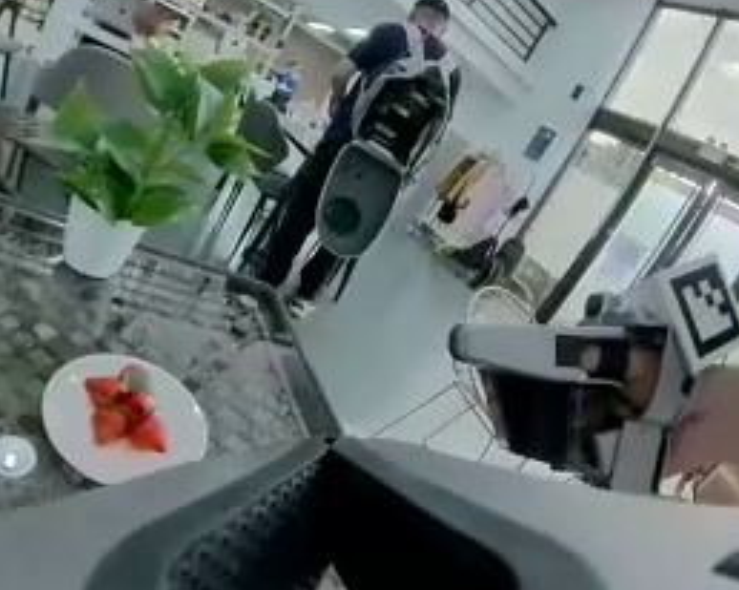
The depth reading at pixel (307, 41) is 443cm.
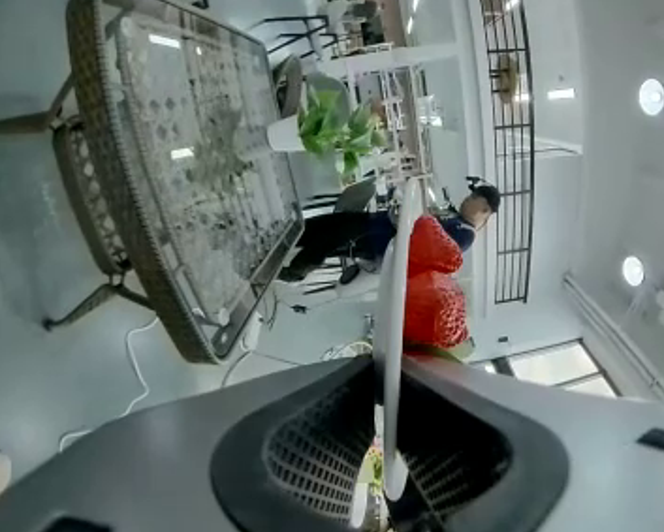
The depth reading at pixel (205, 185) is 50cm.
